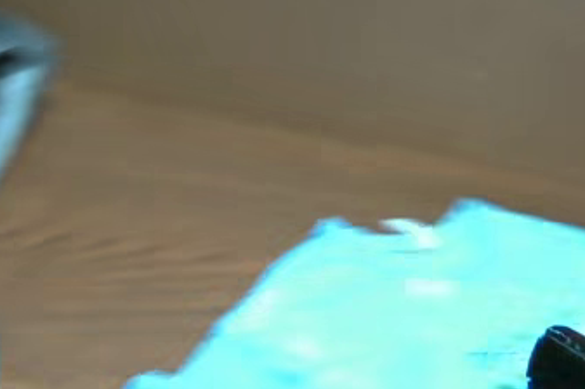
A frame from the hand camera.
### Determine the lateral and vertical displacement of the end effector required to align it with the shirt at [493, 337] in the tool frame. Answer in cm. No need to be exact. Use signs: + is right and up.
17, -23

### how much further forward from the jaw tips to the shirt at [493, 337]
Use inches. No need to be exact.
9

